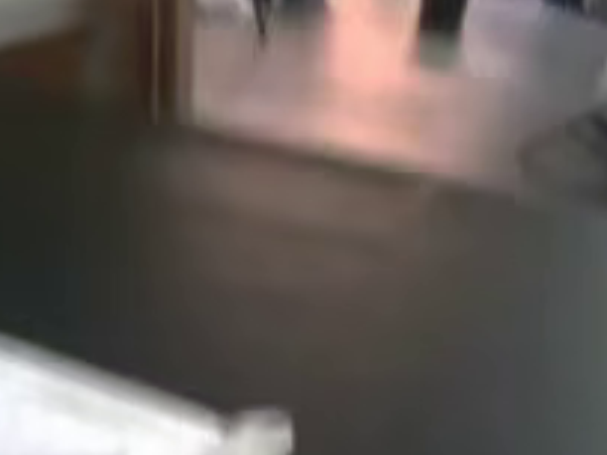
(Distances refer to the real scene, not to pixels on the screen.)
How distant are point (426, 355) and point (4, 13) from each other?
0.753 metres

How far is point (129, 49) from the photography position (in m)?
1.249

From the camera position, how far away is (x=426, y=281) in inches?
17.73

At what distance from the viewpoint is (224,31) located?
179.35 inches

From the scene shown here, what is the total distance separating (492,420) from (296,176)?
236 mm

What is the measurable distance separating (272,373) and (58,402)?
85 millimetres

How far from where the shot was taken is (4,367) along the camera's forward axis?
0.325m

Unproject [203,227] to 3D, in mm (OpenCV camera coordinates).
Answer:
(-48, 1, 477)

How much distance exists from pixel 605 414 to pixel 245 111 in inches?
125.77

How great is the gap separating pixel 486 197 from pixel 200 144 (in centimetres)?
16.8

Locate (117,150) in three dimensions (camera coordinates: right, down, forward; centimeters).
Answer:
(-10.4, -4.2, 56.2)

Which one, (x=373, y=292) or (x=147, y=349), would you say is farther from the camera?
(x=373, y=292)

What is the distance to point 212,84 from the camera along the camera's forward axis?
12.408 feet

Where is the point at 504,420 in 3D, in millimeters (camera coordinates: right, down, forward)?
(74, 71, 351)

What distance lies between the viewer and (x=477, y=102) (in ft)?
13.050

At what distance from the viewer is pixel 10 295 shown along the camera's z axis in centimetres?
39.8

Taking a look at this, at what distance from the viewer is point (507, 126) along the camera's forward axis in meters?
3.715

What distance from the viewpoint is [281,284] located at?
431 millimetres

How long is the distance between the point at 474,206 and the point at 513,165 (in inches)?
111.90
